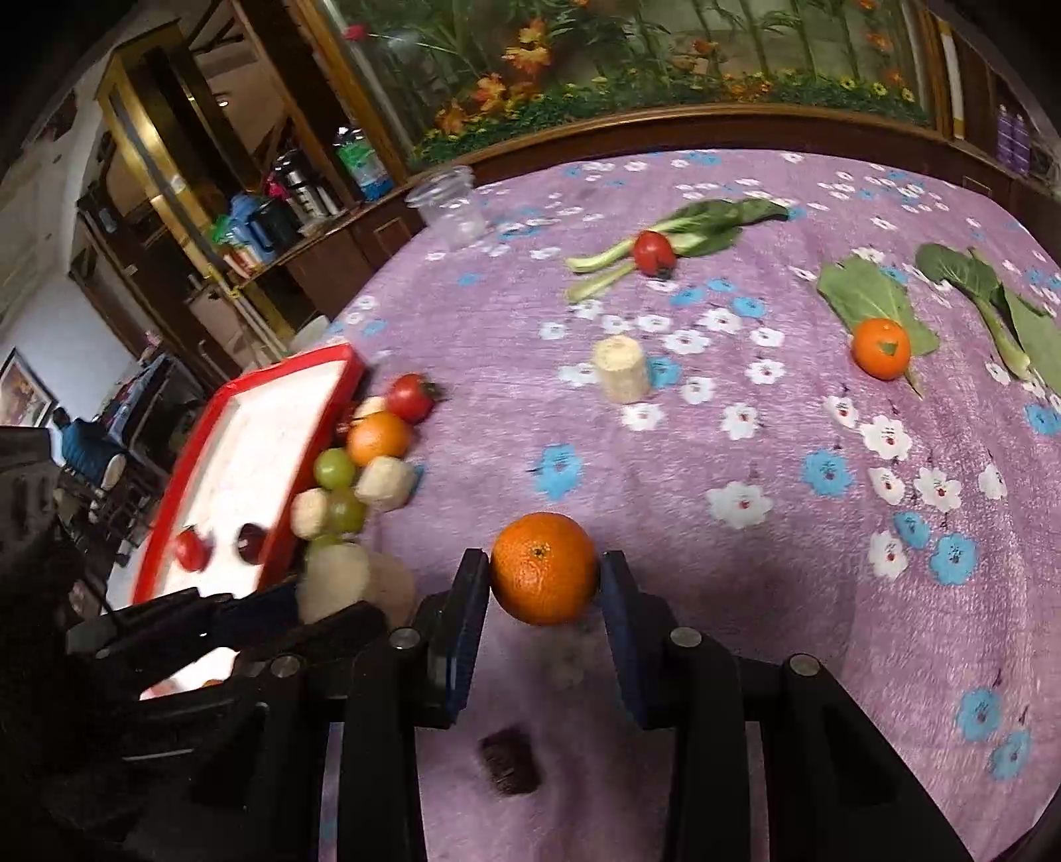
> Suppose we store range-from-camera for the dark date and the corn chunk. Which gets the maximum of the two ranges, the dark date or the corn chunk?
the corn chunk
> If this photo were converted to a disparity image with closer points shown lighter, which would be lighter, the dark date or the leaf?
the dark date
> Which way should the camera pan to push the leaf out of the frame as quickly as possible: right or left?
left
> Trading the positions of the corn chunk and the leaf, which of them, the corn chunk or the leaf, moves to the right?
the corn chunk
